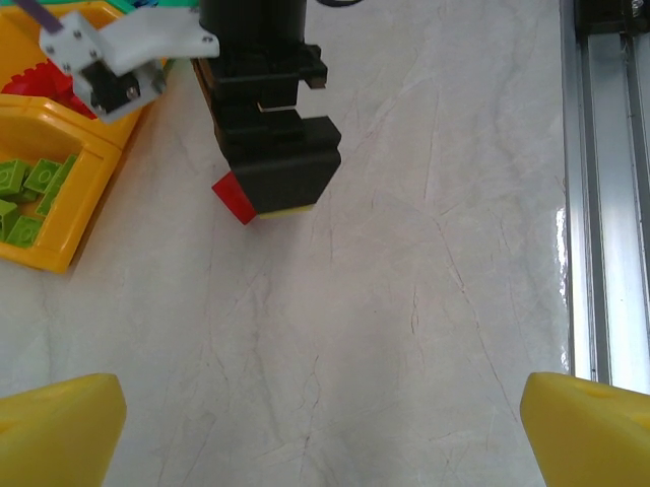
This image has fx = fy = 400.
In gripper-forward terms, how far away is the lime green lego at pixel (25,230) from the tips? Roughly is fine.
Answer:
26 centimeters
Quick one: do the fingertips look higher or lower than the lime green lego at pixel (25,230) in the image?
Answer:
Lower
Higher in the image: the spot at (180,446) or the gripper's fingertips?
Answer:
The gripper's fingertips
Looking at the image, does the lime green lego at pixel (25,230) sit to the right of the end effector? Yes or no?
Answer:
No
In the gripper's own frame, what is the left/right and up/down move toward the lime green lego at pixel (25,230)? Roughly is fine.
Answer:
27 centimeters to the left, then 8 centimeters down
